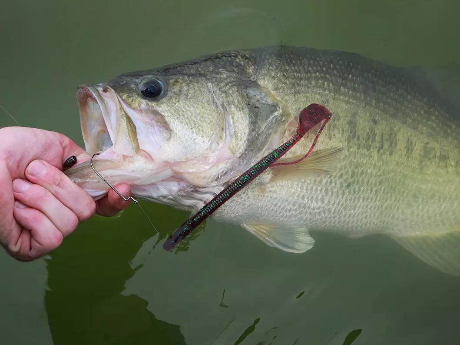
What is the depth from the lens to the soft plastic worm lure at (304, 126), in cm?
112.8
